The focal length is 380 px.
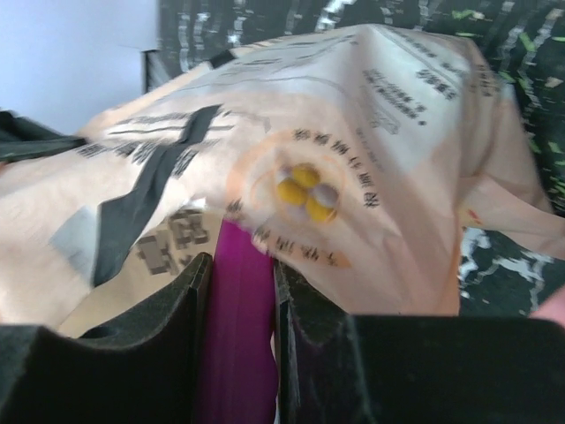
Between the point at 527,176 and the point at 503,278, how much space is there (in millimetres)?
74

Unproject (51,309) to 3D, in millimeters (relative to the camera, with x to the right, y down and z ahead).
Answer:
(-72, 30, 115)

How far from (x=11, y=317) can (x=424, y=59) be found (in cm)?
17.6

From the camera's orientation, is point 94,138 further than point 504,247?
No

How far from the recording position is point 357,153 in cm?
12.8

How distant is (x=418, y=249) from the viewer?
13.0 cm

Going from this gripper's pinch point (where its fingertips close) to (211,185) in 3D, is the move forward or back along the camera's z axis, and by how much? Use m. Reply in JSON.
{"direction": "back", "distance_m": 0.034}

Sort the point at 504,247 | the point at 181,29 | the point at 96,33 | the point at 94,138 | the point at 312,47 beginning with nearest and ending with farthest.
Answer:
the point at 312,47 < the point at 94,138 < the point at 504,247 < the point at 181,29 < the point at 96,33

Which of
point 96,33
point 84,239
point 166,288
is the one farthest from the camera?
point 96,33

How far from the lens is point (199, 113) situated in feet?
0.476

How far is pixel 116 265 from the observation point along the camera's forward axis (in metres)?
0.120

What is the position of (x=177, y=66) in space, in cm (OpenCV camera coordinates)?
(-16.5, -22.9, 59.5)

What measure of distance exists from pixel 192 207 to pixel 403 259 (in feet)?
0.230

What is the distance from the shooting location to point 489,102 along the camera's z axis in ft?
0.597

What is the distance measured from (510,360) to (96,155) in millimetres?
154

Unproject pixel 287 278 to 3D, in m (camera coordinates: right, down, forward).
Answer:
(0.001, 0.019, 0.111)

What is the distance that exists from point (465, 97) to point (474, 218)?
0.081 metres

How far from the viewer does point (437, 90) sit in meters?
0.152

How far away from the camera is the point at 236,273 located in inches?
4.83

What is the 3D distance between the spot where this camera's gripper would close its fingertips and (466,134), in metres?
0.107

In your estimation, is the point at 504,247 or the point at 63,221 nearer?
the point at 63,221

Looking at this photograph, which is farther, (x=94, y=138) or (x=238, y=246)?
(x=94, y=138)

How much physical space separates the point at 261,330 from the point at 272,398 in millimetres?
18

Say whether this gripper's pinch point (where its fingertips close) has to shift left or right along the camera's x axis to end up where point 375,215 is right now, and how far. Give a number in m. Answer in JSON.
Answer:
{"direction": "right", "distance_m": 0.046}

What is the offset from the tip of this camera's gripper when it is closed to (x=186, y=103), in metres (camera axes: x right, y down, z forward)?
(-0.024, -0.064, 0.007)

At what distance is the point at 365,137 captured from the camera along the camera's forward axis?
134 millimetres

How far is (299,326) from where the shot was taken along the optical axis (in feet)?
0.247
